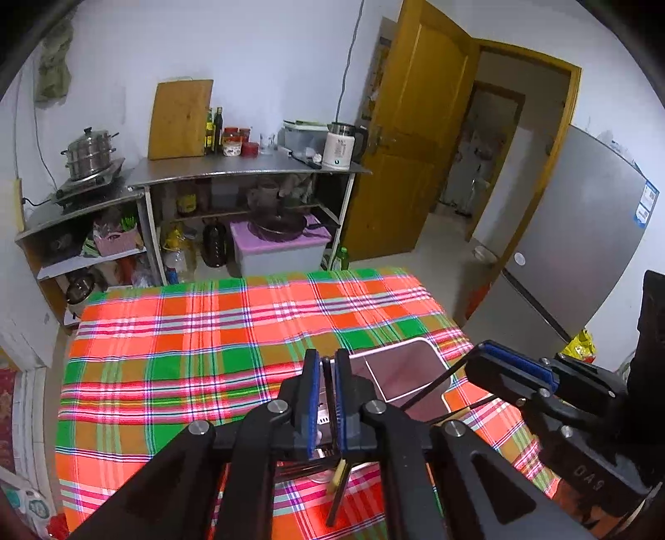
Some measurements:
The surface at column 366, row 180 is at a depth of 1.41 m.
Between the surface at column 487, row 147 and the surface at column 260, row 313, the nearer to the camera turns out to be the surface at column 260, row 313.
The surface at column 296, row 196 sits 1.52 m from the camera.
The distance from the camera to the surface at column 181, row 270 is 1.28 m.
The actual distance between the surface at column 261, row 224 and the surface at column 181, row 270 is close to 0.53 m.
distance from the surface at column 260, row 313 to the surface at column 296, row 196 is roughly 1.26 m
Of the surface at column 261, row 224 and the surface at column 443, row 167, the shallower in depth is the surface at column 261, row 224.
